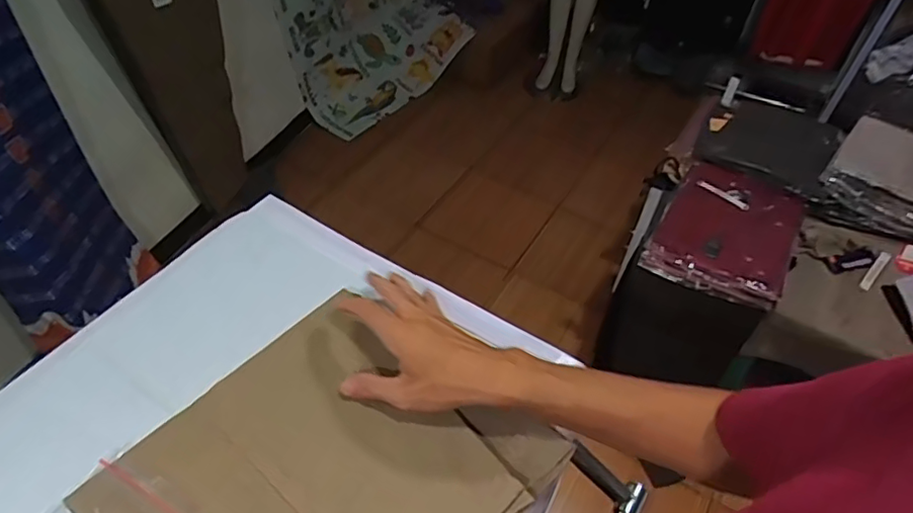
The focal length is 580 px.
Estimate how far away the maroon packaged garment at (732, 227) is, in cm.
133.0
